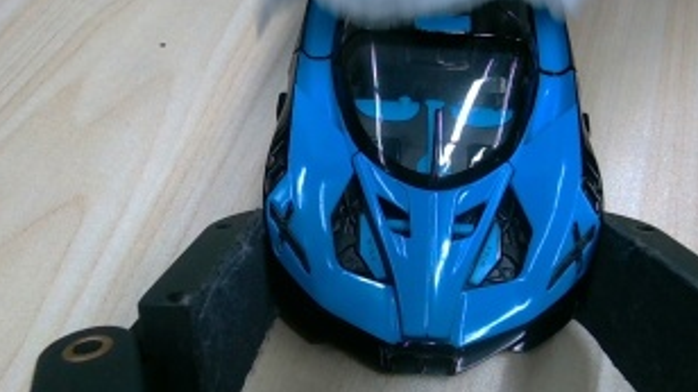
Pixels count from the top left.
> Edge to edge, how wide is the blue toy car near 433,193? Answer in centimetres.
5.9 centimetres
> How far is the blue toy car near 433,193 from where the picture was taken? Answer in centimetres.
8.2 centimetres
